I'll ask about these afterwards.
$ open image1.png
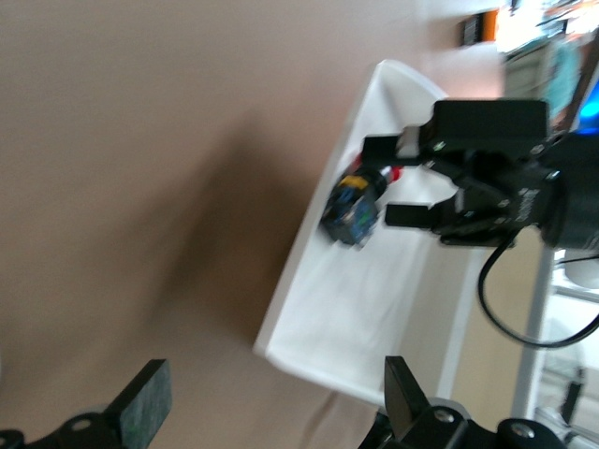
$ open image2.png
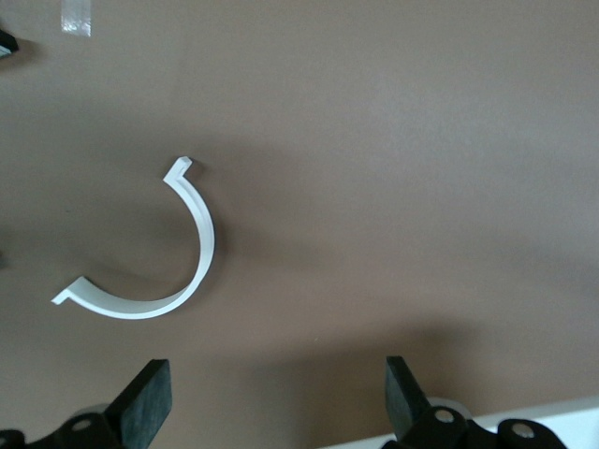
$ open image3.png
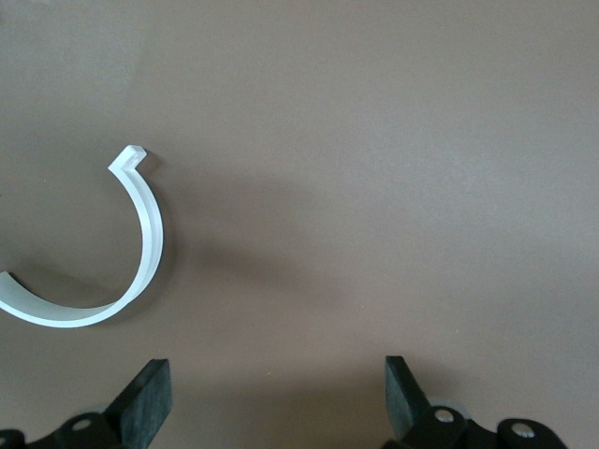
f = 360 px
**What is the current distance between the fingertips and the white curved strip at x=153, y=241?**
18.0 cm

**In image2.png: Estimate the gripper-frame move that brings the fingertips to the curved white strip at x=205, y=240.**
left 8.1 cm, then up 3.5 cm, then forward 17.9 cm

